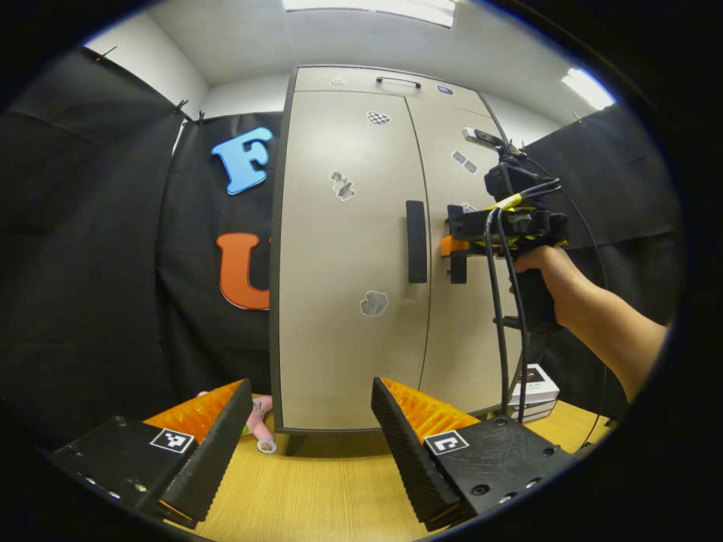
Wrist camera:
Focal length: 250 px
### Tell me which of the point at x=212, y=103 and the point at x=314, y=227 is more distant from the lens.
point at x=212, y=103

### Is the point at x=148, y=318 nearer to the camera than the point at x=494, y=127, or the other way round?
point at x=494, y=127

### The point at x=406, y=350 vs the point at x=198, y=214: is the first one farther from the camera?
no

